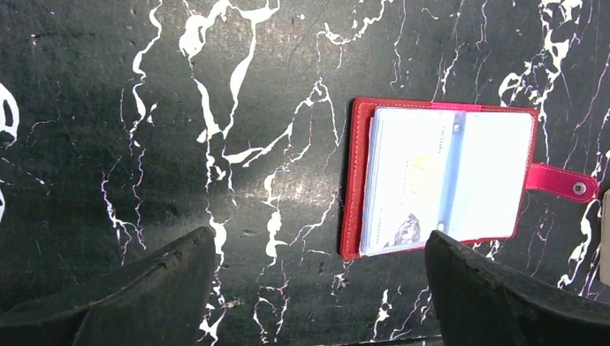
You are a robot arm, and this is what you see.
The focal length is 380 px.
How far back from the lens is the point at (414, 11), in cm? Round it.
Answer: 23
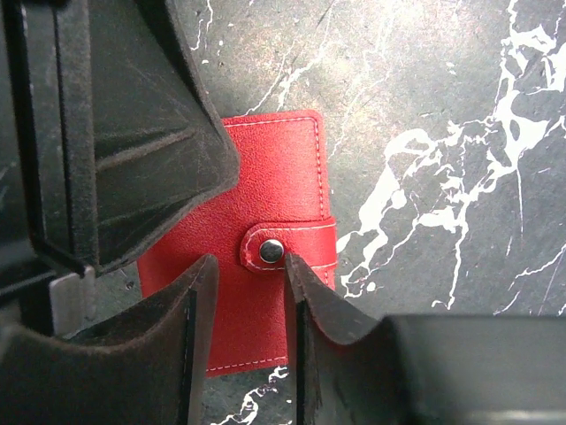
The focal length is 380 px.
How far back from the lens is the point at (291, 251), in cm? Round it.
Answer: 15
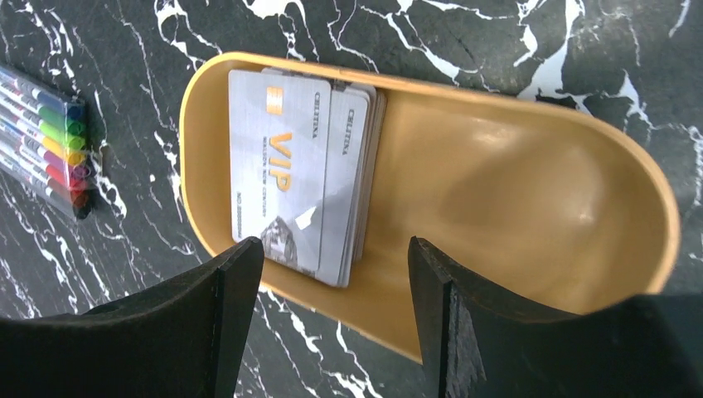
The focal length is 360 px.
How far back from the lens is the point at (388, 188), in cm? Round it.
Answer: 17
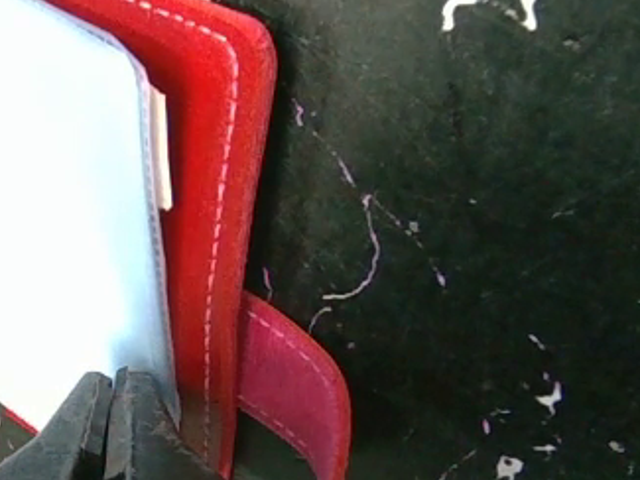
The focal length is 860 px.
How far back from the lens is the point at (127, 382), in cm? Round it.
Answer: 13
